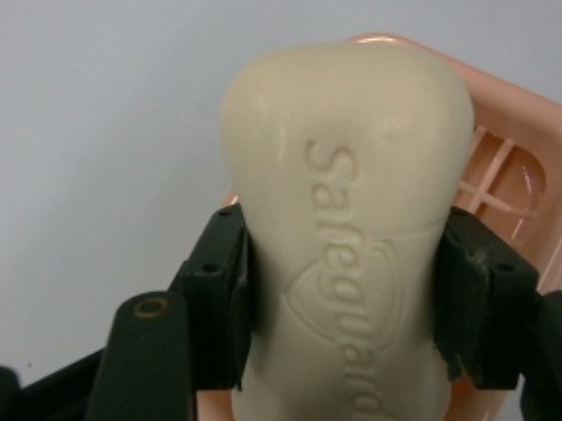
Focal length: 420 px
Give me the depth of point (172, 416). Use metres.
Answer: 0.048 m
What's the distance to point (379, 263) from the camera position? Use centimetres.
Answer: 7.2 cm
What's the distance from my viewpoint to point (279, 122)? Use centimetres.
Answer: 6.8 cm
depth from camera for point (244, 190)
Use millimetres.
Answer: 78 mm
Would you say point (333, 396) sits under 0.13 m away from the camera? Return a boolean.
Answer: true
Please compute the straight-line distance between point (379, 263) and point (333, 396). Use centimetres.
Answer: 2.8 cm
